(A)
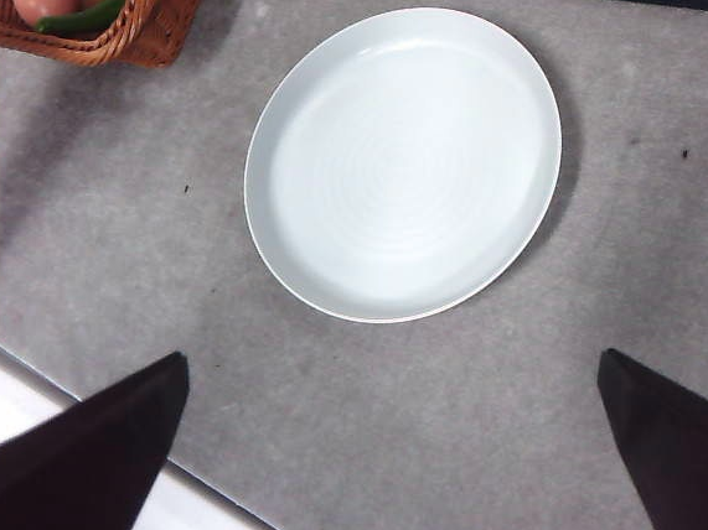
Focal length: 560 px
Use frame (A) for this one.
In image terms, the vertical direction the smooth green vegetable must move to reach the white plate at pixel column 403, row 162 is down.
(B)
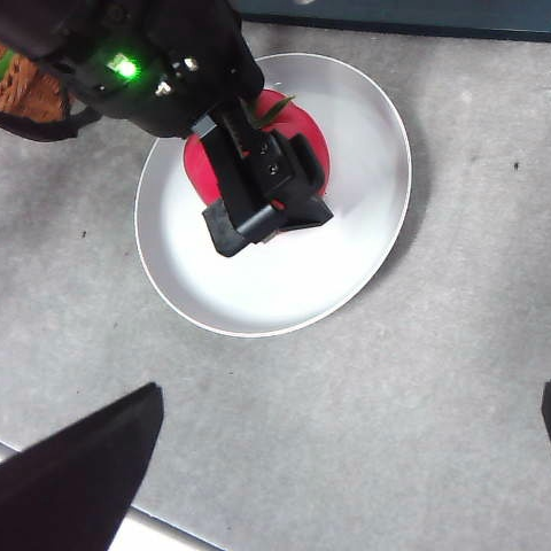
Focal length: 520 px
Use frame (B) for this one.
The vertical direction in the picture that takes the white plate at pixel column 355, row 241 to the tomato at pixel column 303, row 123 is up.
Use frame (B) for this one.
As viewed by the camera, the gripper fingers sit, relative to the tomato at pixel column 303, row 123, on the right.
